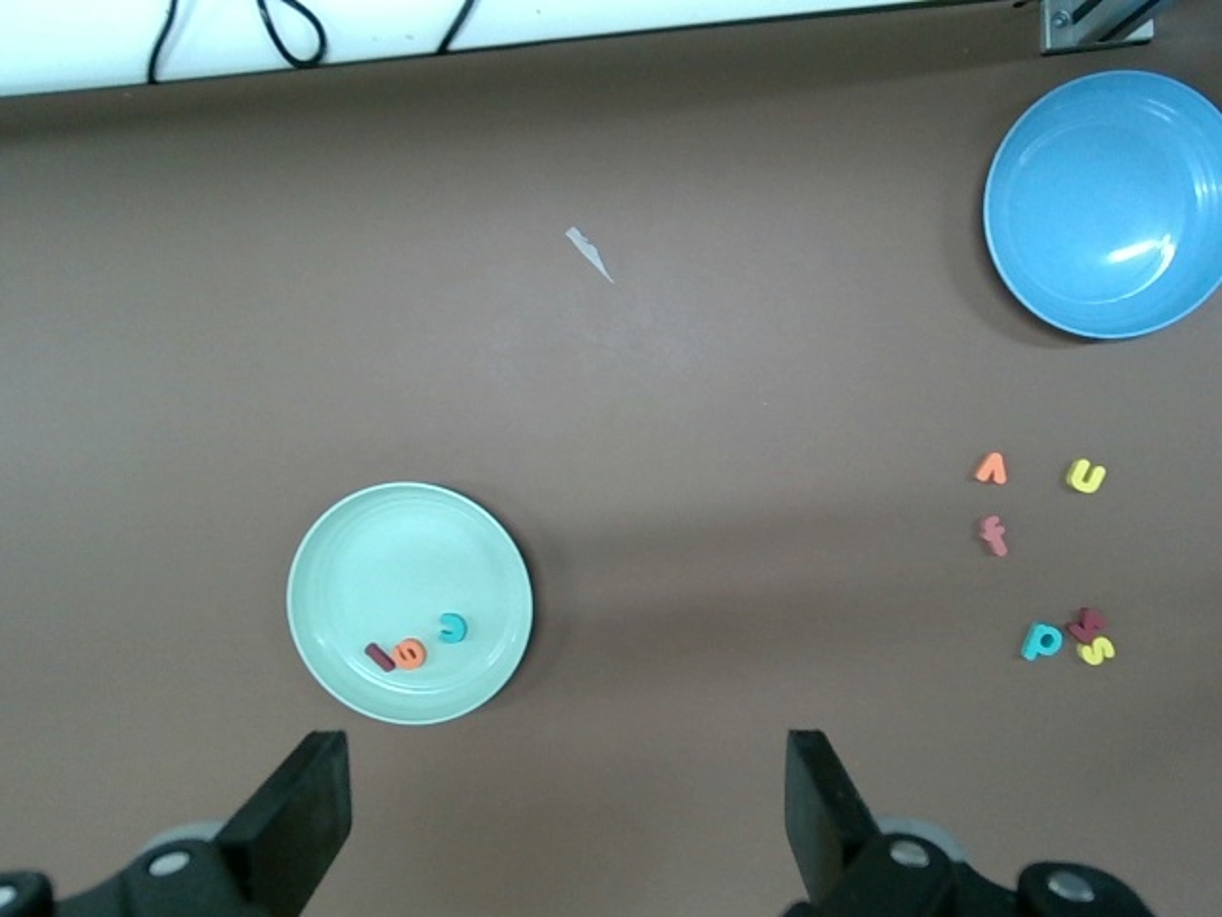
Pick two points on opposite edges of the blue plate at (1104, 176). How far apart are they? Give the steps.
Physical span ≈ 19.5 cm
Edges: (1102, 73), (1102, 337)
Span in pixels = 337 − 73 = 264 px
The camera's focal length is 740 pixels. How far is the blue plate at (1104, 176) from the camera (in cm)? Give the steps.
Distance from the camera = focal length × physical span / span in pixels = 740 × 19.5 / 264 = 54.7 cm
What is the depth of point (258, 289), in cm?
59.6
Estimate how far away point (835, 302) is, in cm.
58.3
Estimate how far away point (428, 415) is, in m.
0.601
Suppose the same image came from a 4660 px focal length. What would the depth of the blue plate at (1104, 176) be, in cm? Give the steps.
Distance from the camera = focal length × physical span / span in pixels = 4660 × 19.5 / 264 = 344.2 cm
